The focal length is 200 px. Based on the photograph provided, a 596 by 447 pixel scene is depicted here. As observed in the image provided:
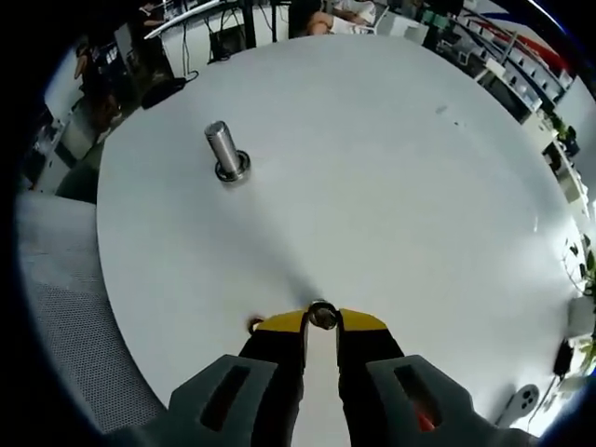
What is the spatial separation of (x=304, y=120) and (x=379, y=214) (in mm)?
142

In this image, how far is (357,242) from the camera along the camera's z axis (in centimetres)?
16.2

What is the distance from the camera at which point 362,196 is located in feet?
0.585

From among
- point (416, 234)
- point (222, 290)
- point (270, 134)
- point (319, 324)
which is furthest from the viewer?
point (270, 134)

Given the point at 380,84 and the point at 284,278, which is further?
the point at 380,84

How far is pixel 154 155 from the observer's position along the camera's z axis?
0.190 m

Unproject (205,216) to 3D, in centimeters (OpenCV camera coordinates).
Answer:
(-10.0, -0.7, 16.3)

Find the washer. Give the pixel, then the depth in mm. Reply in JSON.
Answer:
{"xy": [322, 316], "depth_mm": 116}

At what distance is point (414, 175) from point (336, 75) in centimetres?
22.5

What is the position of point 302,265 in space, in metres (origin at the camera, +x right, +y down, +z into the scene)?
(-0.009, 0.033, 0.153)

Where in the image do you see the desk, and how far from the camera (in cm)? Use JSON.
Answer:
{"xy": [390, 186], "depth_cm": 18.5}

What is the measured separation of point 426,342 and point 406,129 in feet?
0.823

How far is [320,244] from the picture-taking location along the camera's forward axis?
0.526ft

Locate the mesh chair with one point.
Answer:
[65,307]

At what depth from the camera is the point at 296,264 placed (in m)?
0.153

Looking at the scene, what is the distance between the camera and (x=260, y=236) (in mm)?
160

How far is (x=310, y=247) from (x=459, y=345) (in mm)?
185

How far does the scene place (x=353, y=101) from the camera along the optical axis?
0.236 meters

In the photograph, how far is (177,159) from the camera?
0.614 feet

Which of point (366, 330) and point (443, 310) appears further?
point (443, 310)

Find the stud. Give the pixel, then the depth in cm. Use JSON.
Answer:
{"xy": [223, 152], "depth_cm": 13.8}
